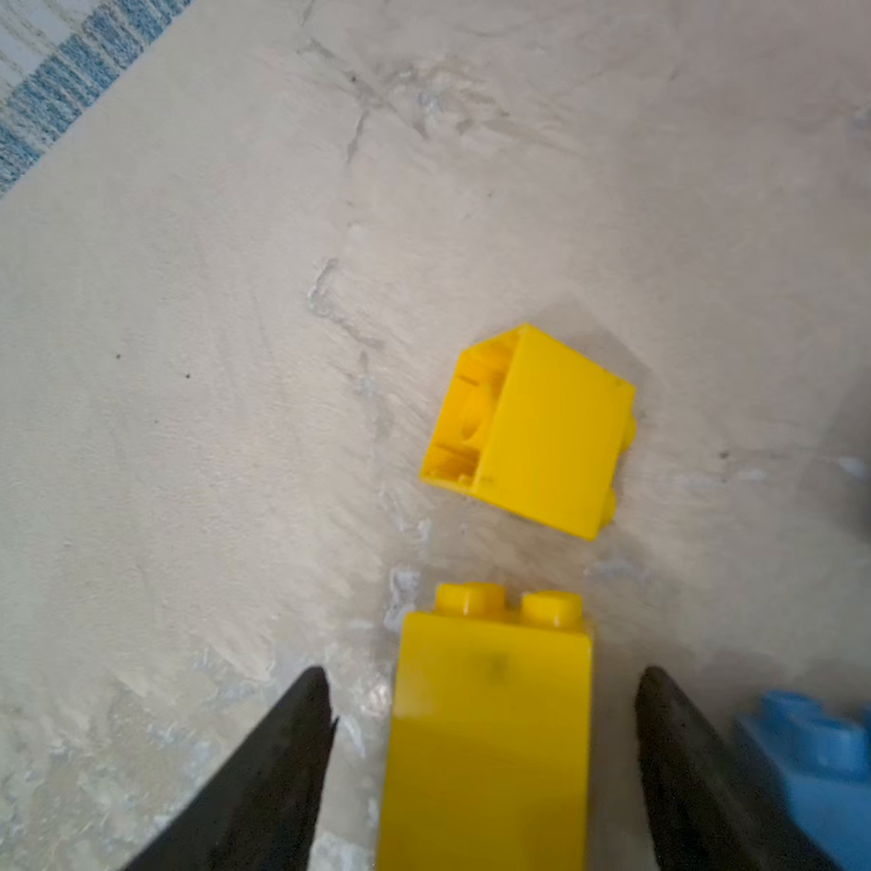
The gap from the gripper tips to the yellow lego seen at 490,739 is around 1.9cm.
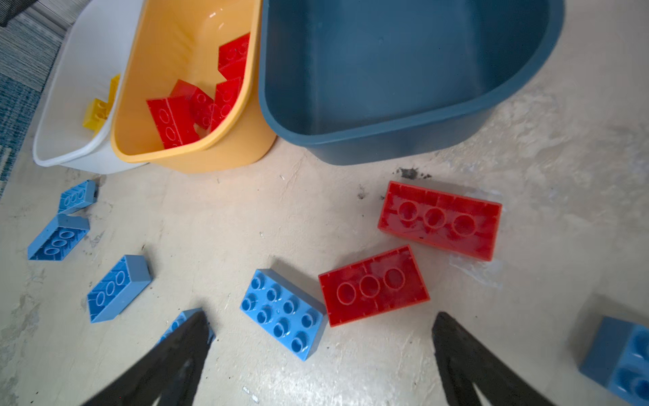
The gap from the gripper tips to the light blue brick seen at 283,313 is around 8.3cm.
